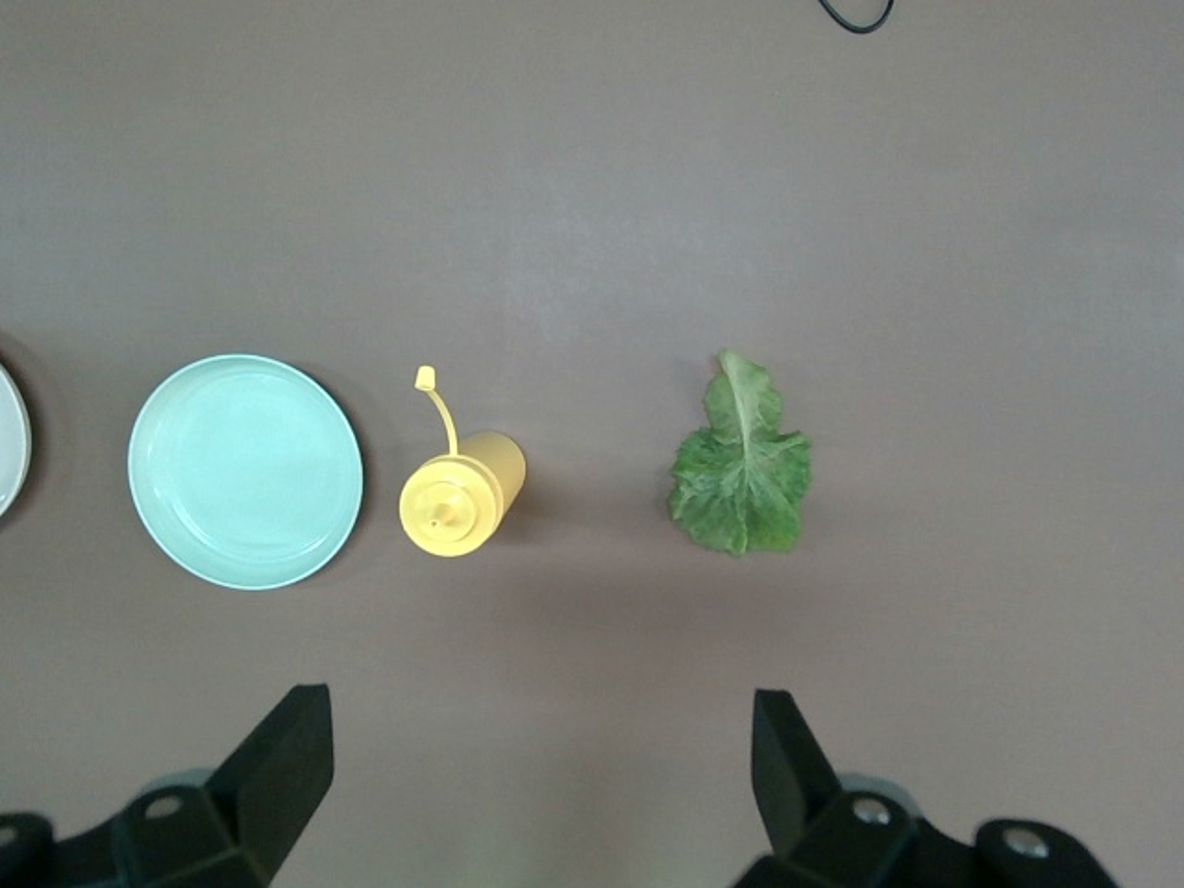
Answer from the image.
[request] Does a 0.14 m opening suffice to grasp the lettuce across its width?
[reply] yes
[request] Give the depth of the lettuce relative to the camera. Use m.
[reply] 0.588
